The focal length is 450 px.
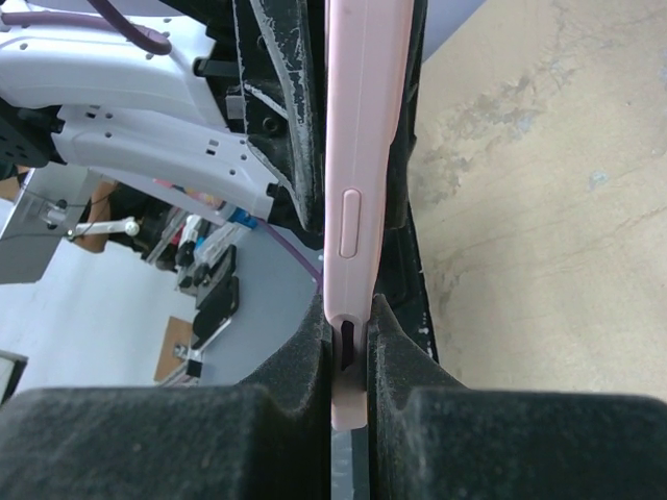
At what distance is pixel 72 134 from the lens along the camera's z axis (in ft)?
1.275

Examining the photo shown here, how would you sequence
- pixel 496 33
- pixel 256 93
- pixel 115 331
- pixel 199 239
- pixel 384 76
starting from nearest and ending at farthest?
pixel 384 76
pixel 256 93
pixel 496 33
pixel 199 239
pixel 115 331

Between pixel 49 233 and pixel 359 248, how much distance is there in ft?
4.250

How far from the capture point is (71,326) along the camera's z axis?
104.83 inches

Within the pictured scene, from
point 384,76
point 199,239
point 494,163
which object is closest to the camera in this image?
point 384,76

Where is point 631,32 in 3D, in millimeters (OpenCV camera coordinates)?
(246, -180, 361)

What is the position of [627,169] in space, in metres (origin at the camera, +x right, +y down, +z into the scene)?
(0.215, -0.059, 0.317)

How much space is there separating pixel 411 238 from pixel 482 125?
13.9cm

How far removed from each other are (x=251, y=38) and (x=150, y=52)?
0.156 m

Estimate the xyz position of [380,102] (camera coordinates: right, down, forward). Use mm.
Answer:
(8, -25, 77)

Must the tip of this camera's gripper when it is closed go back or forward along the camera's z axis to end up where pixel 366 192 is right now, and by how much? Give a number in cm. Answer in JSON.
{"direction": "back", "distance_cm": 6.2}

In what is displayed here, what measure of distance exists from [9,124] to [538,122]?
17.31 inches

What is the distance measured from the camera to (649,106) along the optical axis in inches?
12.67

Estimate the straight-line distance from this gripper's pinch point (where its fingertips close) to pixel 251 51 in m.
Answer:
0.101

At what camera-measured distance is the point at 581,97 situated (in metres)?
0.377

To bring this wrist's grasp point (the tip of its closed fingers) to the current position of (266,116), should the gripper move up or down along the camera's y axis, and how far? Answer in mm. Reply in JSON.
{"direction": "up", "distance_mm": 69}

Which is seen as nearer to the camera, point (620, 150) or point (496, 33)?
point (620, 150)

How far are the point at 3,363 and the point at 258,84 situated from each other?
106.35 inches

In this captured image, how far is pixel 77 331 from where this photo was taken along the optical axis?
8.754 feet

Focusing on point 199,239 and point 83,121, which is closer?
point 83,121

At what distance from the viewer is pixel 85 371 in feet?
8.551

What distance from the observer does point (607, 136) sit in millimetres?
342

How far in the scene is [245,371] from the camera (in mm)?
673

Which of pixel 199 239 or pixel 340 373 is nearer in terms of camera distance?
pixel 340 373

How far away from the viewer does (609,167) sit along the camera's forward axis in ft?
1.086

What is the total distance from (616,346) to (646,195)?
0.353ft

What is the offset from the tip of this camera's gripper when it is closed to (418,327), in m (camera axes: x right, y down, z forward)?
(0.075, 0.056, 0.277)
